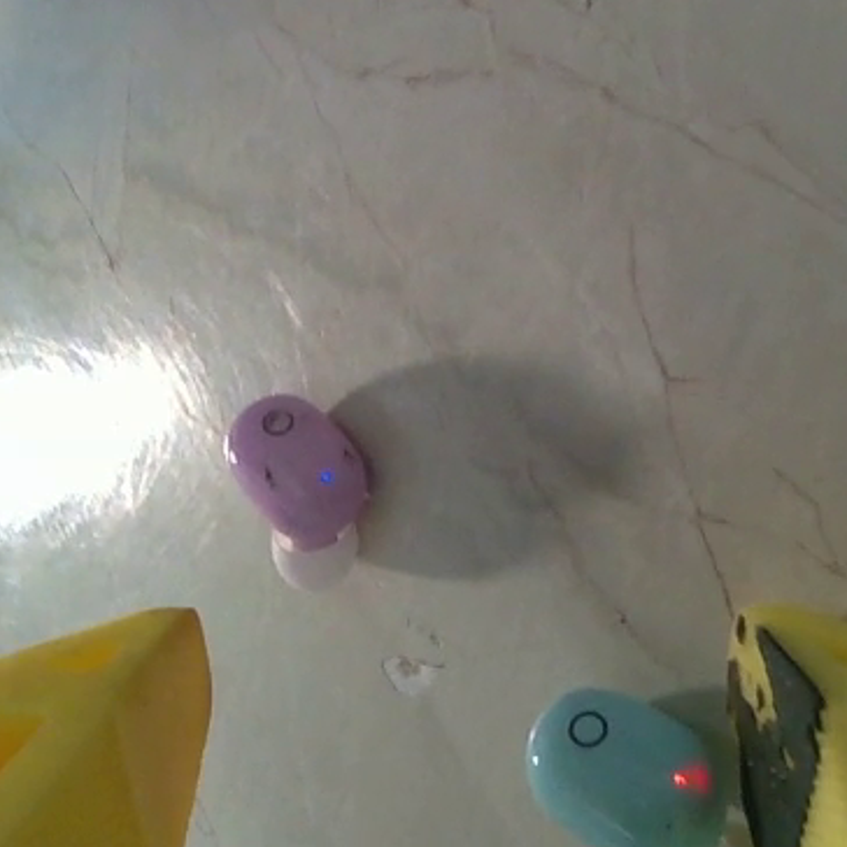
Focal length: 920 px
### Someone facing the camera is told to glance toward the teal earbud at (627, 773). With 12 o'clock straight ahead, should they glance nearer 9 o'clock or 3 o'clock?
9 o'clock

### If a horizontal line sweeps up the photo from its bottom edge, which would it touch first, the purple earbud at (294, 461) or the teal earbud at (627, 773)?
the teal earbud

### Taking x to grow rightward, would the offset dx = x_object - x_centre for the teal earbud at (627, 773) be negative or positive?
positive

